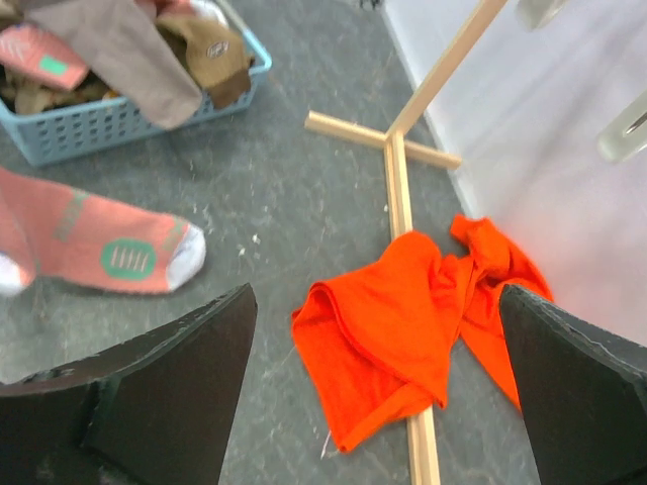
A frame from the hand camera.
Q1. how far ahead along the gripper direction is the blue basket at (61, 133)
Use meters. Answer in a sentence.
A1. It's 0.270m.

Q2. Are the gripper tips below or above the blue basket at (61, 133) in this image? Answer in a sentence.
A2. The gripper tips appear below the blue basket at (61, 133) in the image.

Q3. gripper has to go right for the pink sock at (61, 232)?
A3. No.

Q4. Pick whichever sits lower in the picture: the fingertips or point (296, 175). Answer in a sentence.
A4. The fingertips are lower in the picture.

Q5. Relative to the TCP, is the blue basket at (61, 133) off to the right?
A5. No.

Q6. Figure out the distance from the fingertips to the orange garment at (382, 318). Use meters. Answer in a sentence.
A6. The gap is 0.366m.

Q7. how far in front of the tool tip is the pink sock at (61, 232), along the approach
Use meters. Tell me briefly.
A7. Roughly 0.171m.

